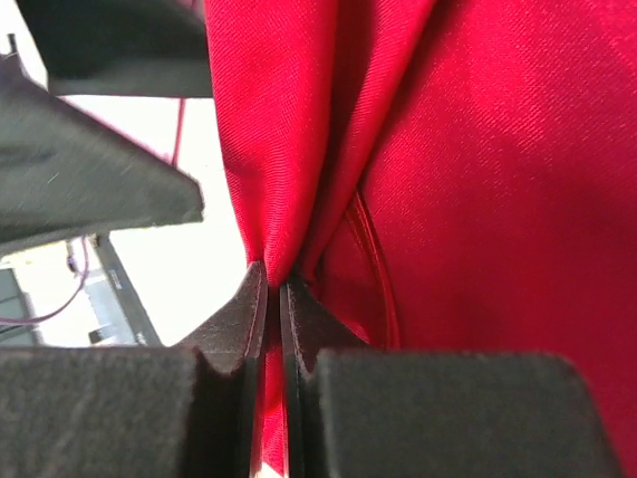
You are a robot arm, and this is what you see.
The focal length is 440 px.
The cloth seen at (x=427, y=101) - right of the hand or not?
Yes
